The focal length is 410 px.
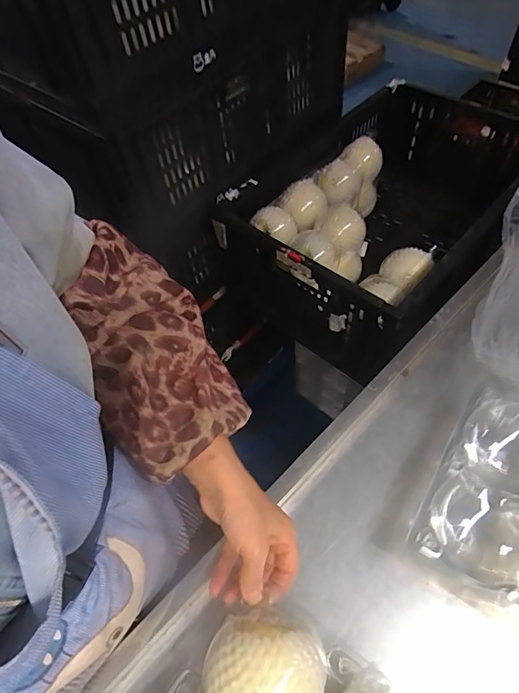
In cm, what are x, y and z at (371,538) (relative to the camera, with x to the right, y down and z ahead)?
(11.4, 19.4, 39.7)

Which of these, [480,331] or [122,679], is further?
[480,331]

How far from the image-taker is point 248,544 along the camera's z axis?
31.2 centimetres

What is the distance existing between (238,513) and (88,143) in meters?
0.552

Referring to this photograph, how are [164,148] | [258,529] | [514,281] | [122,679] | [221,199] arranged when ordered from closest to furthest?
1. [258,529]
2. [122,679]
3. [514,281]
4. [164,148]
5. [221,199]

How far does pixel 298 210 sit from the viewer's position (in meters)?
0.797

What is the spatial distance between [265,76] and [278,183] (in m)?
0.171

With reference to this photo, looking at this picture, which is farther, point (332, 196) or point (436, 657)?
point (332, 196)

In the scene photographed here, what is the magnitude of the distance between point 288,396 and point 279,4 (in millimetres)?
1052

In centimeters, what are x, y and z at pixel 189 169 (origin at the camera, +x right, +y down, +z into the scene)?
(-11.6, -29.5, 72.5)

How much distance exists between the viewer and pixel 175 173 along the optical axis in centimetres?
70.4

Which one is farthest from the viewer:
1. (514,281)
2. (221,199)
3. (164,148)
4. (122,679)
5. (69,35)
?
(221,199)

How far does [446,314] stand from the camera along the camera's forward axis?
1.724 ft

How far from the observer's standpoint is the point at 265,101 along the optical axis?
0.765 meters

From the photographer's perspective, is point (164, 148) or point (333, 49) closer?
point (164, 148)

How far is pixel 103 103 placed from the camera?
0.546 m

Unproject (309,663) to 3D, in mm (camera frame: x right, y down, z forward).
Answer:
(36, 229, 280)

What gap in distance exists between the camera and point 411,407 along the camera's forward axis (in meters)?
0.477

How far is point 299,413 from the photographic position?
1.437m

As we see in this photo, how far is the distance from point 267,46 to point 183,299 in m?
0.552

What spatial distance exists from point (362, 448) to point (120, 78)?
548 mm

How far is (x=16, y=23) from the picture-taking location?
51.9 cm

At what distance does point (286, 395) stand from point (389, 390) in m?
0.981
